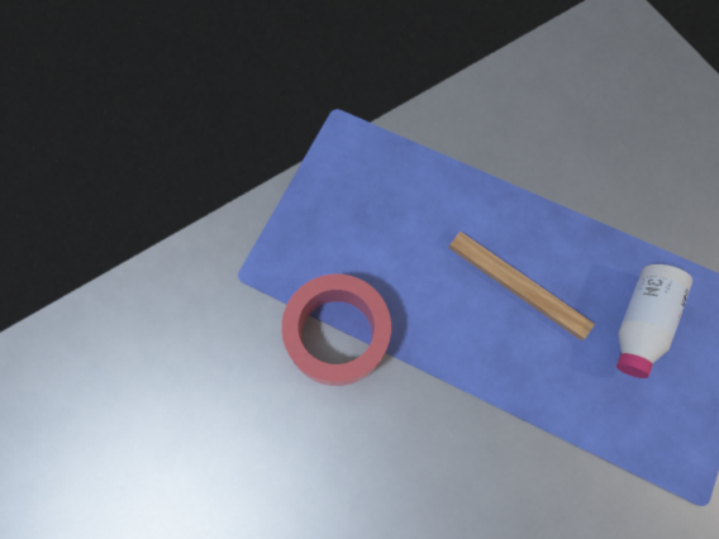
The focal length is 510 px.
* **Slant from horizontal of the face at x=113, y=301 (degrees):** 0
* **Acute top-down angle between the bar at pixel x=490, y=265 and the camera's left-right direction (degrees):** 37
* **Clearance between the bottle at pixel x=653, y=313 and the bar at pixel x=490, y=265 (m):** 0.024
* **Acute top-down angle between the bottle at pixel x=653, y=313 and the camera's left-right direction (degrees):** 64
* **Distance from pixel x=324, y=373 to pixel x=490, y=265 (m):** 0.222
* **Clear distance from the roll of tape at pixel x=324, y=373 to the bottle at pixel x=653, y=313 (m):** 0.234
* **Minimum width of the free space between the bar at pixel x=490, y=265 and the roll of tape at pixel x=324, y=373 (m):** 0.107
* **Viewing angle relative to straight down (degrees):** 18
